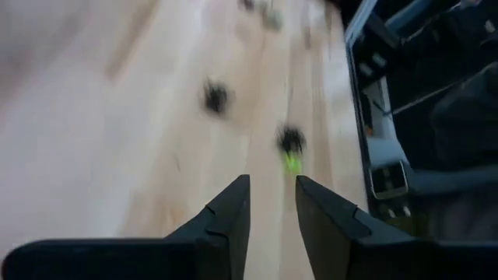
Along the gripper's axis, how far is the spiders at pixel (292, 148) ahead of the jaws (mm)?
Roughly 169 mm.

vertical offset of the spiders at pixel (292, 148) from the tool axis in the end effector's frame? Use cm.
The gripper should go 4.8 cm down.

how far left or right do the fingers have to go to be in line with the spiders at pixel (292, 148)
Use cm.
For the spiders at pixel (292, 148): 3.5 cm right.

